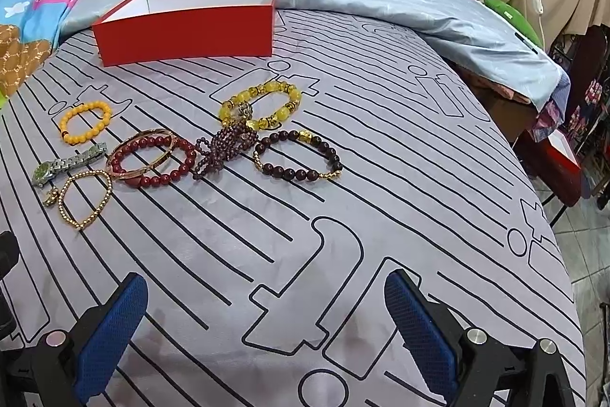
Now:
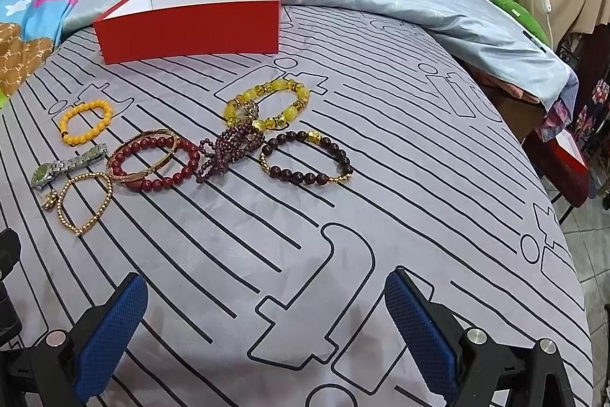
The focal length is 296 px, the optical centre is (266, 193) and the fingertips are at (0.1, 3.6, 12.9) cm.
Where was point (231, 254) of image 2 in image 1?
[226, 246]
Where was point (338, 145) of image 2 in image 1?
[329, 144]
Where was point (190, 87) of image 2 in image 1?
[186, 89]
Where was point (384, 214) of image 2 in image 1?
[373, 209]
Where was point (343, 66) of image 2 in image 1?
[334, 68]
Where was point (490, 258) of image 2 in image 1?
[477, 251]
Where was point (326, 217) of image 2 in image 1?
[316, 211]
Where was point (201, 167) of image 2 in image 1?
[197, 164]
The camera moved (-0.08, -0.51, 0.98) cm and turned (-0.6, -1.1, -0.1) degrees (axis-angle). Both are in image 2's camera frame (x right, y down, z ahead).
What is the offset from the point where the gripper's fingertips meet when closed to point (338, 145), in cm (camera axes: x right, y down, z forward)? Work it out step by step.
Same point in image 1: (329, 144)
Lens distortion: small
Without the rotation = (329, 144) rotated by (0.6, 1.1, 0.1) degrees = (335, 141)
Parallax in y = 141 - 145 = -4 px, too small to triangulate
Estimated depth ≈ 21.5 cm
Right of the camera ≈ 5.4 cm
Down from the camera ≈ -3.6 cm
Offset = (right, down, depth) - fingertips = (5.4, -3.6, 21.5) - (0.1, 3.6, 12.9) = (5.3, -7.2, 8.6) cm
Between the fingers? no
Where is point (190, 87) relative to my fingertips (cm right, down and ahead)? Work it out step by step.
Same point in image 1: (186, 89)
Lens distortion: small
Without the rotation = (186, 89) rotated by (0.6, 1.1, 0.1) degrees = (192, 86)
Parallax in x = 192 - 190 = 2 px, too small to triangulate
Estimated depth ≈ 27.2 cm
Right of the camera ≈ -7.5 cm
Down from the camera ≈ -10.4 cm
Offset = (right, down, depth) - fingertips = (-7.5, -10.4, 27.2) - (0.1, 3.6, 12.9) = (-7.6, -14.0, 14.3) cm
Between the fingers? no
